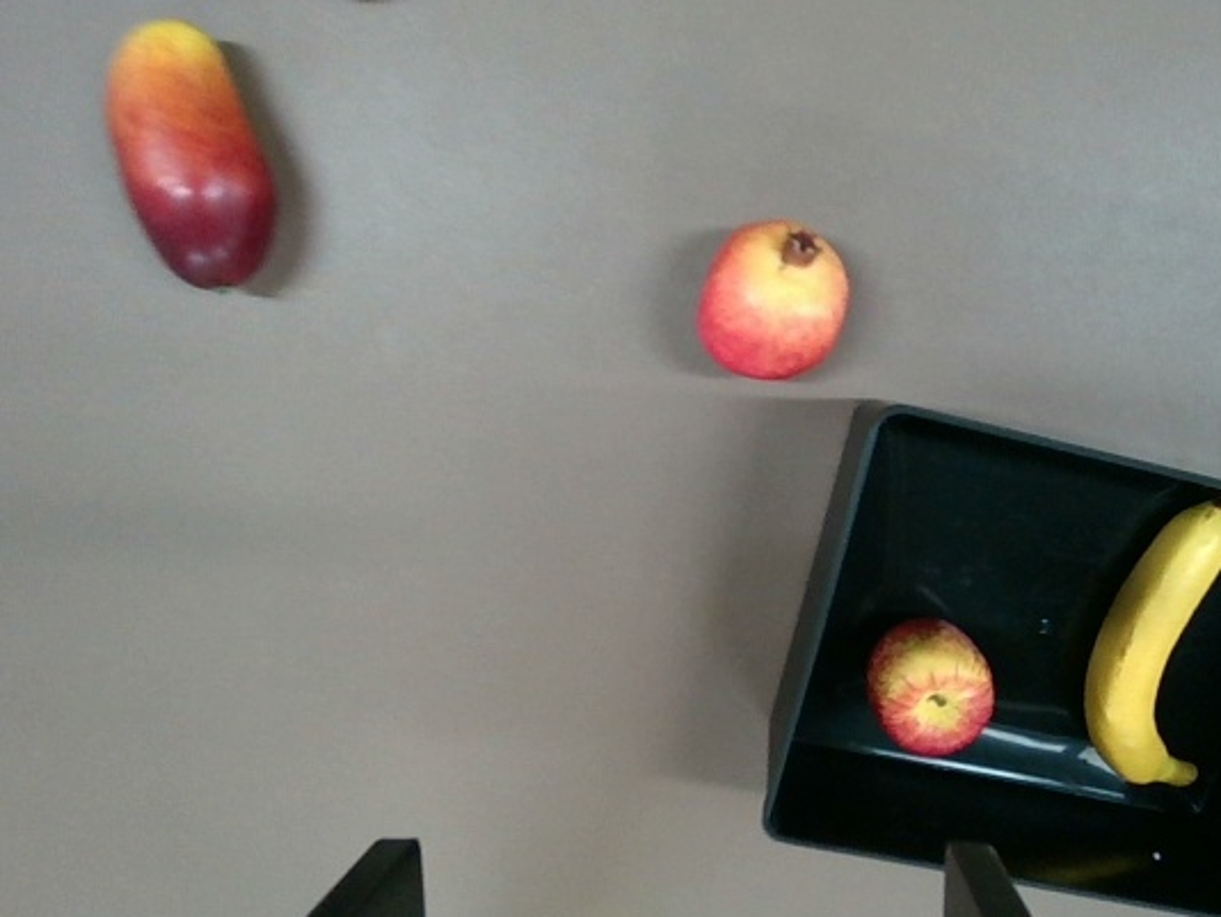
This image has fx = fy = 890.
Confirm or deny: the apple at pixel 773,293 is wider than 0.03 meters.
Yes
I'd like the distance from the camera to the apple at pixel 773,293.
0.422 meters
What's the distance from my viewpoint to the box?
0.539 meters
